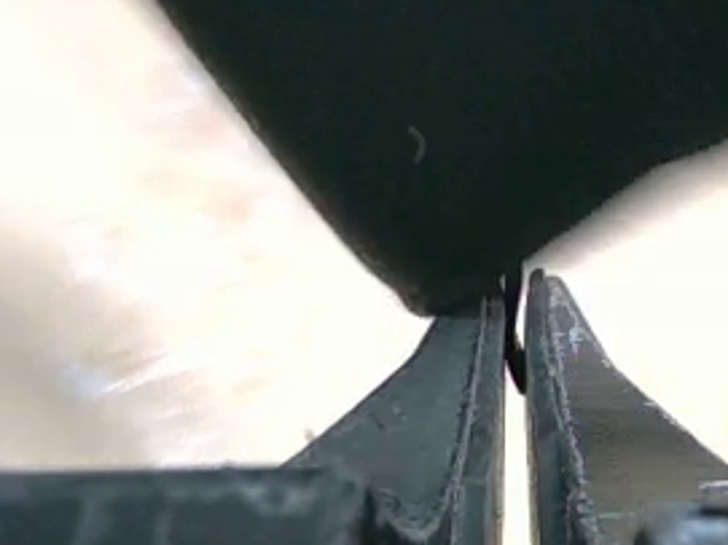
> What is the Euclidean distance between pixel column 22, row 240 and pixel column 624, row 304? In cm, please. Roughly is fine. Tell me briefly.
Just about 26 centimetres.
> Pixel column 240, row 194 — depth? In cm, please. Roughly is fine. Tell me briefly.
The camera is 46 centimetres from pixel column 240, row 194.
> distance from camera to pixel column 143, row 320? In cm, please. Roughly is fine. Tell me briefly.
Maybe 43 centimetres.
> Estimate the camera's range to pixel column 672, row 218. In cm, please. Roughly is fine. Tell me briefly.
Looks like 52 centimetres.
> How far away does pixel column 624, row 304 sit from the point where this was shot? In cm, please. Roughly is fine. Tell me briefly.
49 centimetres, roughly.
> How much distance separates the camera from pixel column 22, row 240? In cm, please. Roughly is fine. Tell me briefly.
43 centimetres, roughly.
